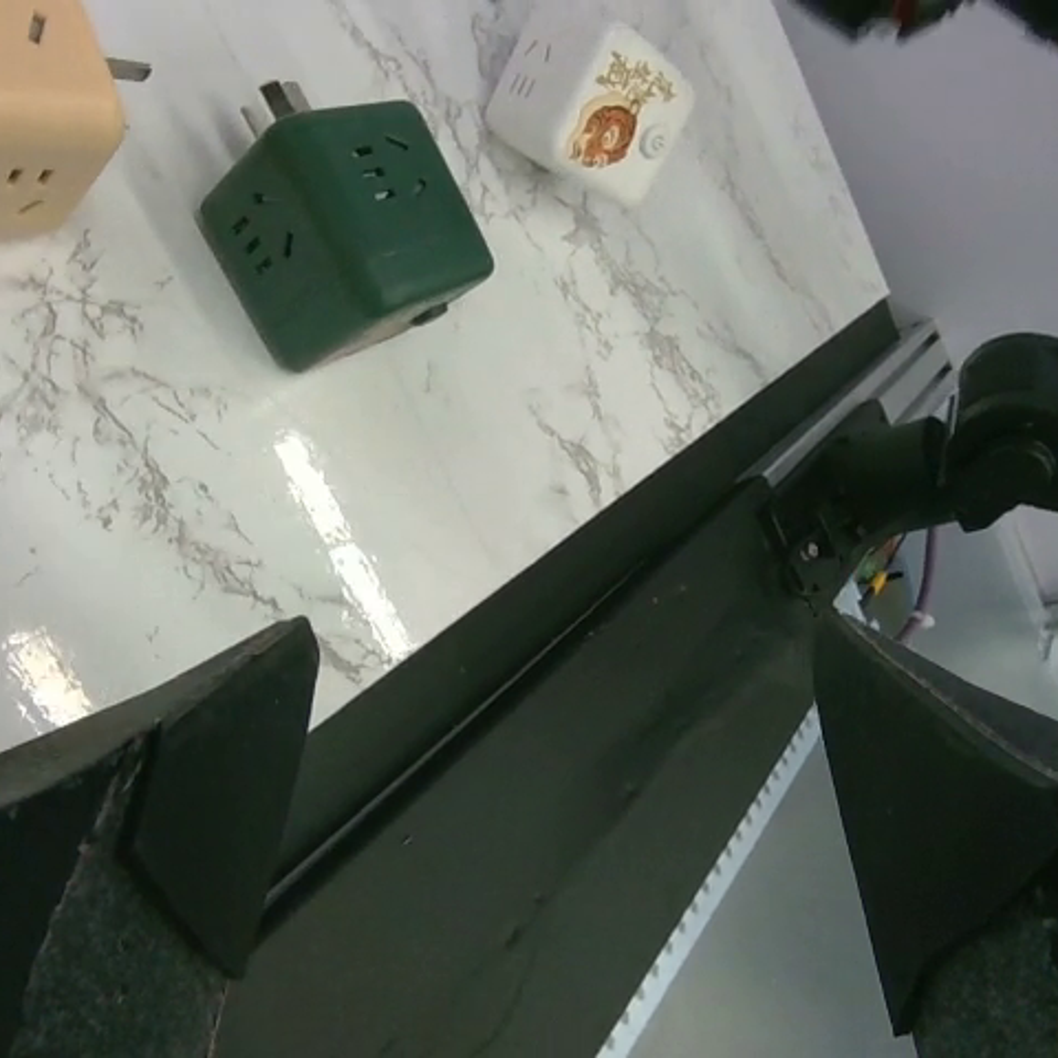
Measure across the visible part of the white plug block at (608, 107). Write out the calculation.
Physical size ≈ 7.7 cm
Edge pixels: (513, 59), (674, 140)
Size in the image = √((674 - 513)² + (140 - 59)²) = 180 px
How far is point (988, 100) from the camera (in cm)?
66.5
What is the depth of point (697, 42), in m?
0.539
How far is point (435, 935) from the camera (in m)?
0.259
